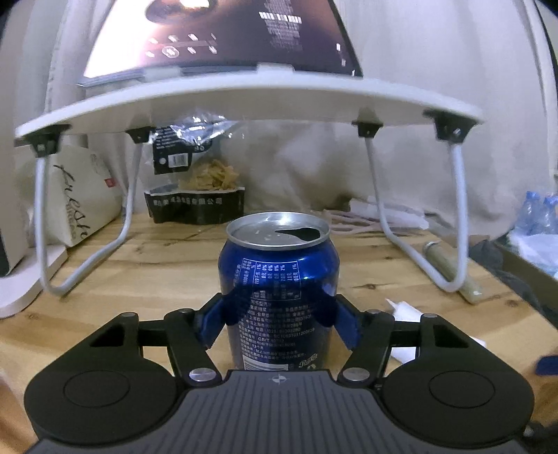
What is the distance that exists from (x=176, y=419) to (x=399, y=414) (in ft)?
0.16

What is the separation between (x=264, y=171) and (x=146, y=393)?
21.33 inches

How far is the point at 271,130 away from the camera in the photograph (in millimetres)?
520

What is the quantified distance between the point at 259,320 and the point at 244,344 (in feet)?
0.07

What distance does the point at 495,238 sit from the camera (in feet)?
1.76

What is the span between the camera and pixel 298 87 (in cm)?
15.4

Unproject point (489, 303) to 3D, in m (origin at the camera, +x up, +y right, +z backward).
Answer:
(-0.081, 0.255, -0.230)

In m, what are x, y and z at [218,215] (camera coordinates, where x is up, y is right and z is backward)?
(0.042, -0.121, -0.512)

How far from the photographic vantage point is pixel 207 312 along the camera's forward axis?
0.358ft

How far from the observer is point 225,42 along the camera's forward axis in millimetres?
162

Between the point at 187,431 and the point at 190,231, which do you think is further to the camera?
the point at 190,231

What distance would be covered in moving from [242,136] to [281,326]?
1.542ft

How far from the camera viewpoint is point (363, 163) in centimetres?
52.9

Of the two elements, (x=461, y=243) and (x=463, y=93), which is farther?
(x=463, y=93)

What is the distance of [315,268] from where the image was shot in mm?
115

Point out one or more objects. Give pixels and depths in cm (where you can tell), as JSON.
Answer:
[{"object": "white folding lap desk", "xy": [244, 101]}, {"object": "opened blue soda can", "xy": [279, 279], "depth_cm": 11.0}]

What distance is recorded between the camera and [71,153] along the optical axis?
0.38 m
